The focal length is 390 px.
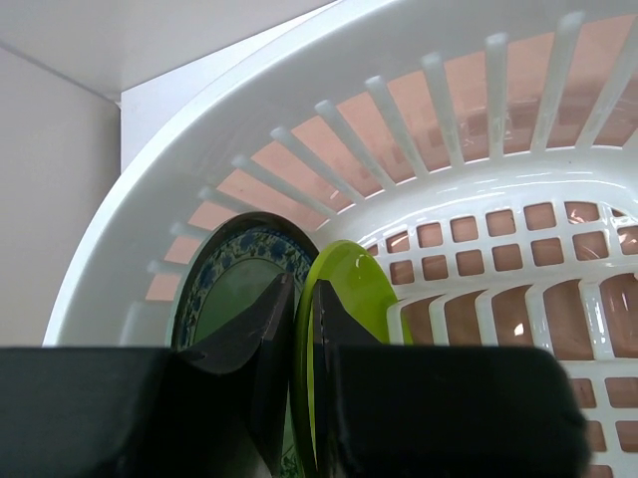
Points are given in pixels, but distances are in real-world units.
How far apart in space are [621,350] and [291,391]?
166 millimetres

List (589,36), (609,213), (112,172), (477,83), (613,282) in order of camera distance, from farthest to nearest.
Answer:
1. (112,172)
2. (609,213)
3. (613,282)
4. (477,83)
5. (589,36)

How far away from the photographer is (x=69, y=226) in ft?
1.183

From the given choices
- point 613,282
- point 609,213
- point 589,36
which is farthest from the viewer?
point 609,213

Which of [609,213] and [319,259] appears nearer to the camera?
[319,259]

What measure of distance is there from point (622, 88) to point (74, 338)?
25.0cm

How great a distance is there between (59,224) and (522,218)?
0.379m

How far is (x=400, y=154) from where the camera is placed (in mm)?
208

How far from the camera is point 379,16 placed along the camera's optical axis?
123 millimetres

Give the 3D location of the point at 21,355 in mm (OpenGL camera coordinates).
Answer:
(-26, -10, -34)

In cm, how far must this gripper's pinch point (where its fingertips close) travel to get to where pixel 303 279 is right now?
10.3

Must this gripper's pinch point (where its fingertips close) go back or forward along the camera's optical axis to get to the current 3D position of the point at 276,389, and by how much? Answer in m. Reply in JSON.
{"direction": "back", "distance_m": 0.049}

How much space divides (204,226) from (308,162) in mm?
60

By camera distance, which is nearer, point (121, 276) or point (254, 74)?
point (254, 74)

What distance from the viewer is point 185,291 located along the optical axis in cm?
15.9

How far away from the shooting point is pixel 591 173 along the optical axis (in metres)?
0.220

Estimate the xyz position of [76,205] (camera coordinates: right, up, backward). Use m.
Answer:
(-0.232, 0.035, -0.371)

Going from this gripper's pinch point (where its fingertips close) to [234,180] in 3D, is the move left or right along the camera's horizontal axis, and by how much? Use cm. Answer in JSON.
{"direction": "left", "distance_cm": 3.3}

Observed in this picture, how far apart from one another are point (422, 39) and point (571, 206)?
156 millimetres

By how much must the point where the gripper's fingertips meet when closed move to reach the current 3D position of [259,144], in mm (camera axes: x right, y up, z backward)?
(-20, 59, -20)

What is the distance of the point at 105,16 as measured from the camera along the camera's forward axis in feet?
1.031

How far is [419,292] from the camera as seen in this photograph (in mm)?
258

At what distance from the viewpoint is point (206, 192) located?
17.8cm

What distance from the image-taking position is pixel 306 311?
0.435ft

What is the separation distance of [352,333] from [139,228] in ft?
0.388

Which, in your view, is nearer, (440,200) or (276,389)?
(276,389)

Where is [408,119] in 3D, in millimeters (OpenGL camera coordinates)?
(41, 56, -178)
